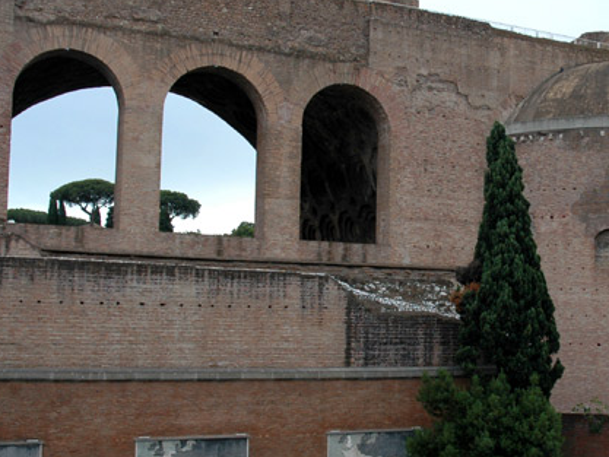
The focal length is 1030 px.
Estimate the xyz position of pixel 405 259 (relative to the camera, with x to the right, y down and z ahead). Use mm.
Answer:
(2254, 687, 22861)

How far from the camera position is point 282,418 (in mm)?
16509

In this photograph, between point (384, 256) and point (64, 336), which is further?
point (384, 256)

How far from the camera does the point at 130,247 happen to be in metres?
20.7

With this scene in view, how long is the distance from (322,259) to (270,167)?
88.1 inches

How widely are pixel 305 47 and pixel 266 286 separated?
24.7 ft

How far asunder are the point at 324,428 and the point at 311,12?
999 cm

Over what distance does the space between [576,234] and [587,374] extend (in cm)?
278

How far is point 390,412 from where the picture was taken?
17.2 metres

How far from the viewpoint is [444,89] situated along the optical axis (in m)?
23.8

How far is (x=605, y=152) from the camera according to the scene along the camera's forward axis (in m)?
20.0

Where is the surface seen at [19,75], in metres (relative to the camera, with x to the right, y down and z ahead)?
(-5.78, -3.14, 21.82)

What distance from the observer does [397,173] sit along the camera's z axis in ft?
75.6

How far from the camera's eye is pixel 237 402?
1632cm

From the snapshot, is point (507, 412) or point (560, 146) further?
point (560, 146)

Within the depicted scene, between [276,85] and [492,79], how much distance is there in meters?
5.54

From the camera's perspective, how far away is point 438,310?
61.7 feet

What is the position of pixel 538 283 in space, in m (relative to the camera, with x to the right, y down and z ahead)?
(3.95, 0.94, 17.04)

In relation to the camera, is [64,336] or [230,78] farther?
[230,78]

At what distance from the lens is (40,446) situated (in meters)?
15.1

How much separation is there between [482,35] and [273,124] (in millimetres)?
5967
